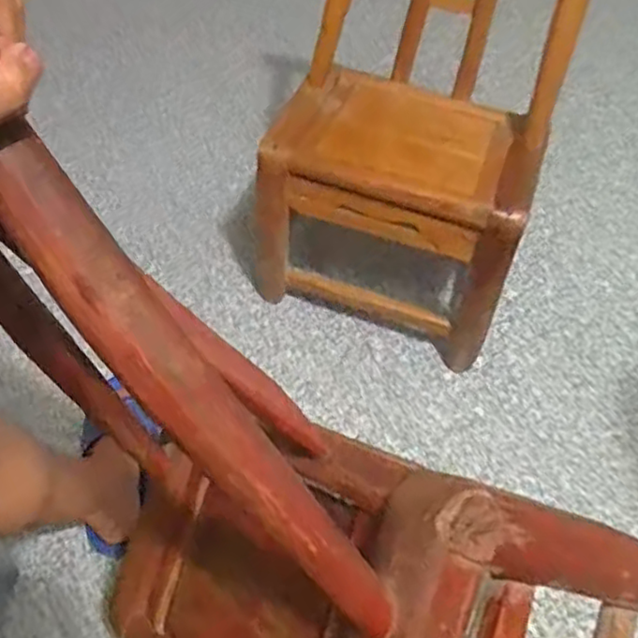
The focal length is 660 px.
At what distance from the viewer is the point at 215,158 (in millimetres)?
1280

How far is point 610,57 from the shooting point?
1507 mm

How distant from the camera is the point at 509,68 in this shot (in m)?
1.456

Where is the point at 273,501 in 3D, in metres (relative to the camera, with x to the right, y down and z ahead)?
(-0.024, 0.089, 0.334)

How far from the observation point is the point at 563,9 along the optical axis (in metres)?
0.879

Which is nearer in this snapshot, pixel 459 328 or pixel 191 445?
pixel 191 445

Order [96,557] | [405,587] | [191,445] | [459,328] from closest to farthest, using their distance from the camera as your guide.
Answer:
[191,445]
[405,587]
[96,557]
[459,328]

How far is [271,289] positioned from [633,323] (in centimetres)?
58.6

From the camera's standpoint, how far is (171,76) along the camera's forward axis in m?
1.503

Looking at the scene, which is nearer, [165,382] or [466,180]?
[165,382]

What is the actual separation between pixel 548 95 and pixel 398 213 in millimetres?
271

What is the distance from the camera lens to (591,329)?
43.93 inches

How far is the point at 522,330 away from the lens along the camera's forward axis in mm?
1109

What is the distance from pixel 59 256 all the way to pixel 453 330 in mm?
767

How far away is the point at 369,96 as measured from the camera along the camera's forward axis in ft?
3.216

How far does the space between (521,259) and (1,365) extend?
88.0 centimetres

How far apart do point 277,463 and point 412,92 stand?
0.791 m

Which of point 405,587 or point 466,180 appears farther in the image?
point 466,180

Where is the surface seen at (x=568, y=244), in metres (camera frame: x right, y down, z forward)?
(0.436, -0.136, 1.214)

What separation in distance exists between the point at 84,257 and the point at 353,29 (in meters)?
1.509

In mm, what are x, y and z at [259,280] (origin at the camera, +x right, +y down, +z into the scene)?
(-105, -67, 1130)

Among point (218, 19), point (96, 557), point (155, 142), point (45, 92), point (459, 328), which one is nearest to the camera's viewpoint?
point (96, 557)

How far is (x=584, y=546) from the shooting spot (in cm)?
45.4
